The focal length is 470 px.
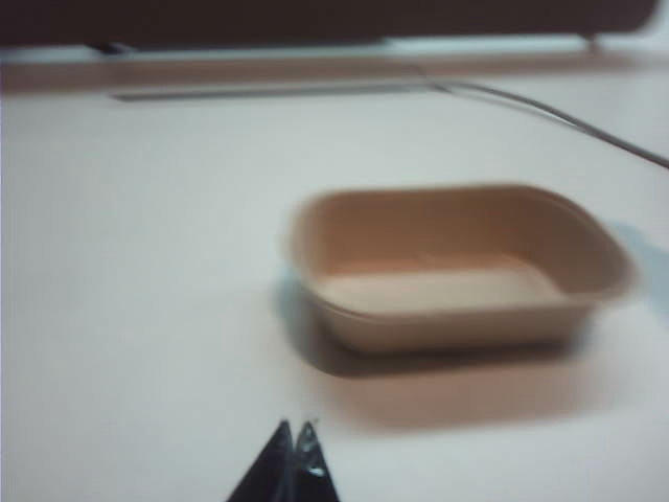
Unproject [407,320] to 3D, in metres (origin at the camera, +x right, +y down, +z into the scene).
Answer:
(0.031, 0.033, 0.227)

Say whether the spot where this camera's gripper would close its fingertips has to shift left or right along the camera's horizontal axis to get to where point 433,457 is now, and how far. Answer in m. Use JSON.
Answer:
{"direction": "right", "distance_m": 0.051}

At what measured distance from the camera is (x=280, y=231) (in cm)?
34.8

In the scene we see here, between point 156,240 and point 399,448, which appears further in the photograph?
point 156,240

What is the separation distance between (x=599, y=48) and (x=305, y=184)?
2.037ft

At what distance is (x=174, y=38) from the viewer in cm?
61.4

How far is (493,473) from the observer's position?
21.4cm

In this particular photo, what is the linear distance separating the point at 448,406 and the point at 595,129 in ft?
1.32

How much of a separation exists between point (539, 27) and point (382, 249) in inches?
22.34

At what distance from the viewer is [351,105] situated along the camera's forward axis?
0.54 metres

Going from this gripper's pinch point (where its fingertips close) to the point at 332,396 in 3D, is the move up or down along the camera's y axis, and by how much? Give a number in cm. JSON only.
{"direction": "down", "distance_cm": 3.6}

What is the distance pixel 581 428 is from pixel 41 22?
2.266ft

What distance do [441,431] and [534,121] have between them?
0.40m

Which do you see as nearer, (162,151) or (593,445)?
(593,445)

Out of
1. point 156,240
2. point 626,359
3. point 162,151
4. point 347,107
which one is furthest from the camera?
point 347,107

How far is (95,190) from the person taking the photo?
0.38 m

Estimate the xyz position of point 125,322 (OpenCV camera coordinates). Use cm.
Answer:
(-12.5, 4.1, 27.5)

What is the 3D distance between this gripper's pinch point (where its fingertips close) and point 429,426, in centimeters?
15.2

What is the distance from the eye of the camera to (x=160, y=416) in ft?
0.75

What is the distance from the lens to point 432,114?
1.719 feet

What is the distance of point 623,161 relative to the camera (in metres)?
0.46

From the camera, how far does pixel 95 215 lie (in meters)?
0.35

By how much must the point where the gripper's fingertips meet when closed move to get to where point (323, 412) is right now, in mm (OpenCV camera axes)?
(-1, 41, 139)

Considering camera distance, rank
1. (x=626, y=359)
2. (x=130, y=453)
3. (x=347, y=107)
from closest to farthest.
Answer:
(x=130, y=453) → (x=626, y=359) → (x=347, y=107)

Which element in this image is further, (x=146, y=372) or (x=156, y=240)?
(x=156, y=240)

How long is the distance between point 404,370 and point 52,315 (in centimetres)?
20.4

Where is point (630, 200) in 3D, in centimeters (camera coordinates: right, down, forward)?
(24.2, -4.4, 40.2)
